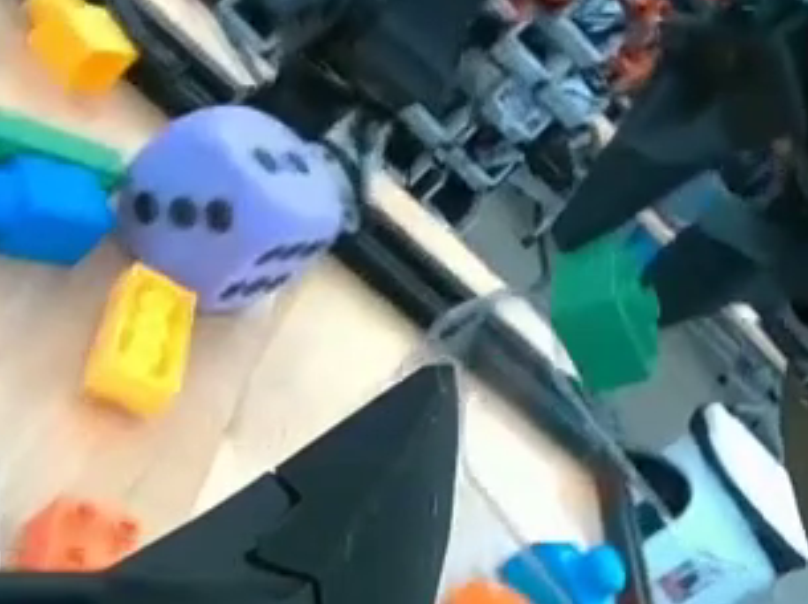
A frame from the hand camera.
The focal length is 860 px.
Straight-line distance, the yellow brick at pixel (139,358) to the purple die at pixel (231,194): 8.8 cm.
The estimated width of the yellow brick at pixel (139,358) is 3.6 cm.
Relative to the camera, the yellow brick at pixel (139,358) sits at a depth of 35.9 cm.
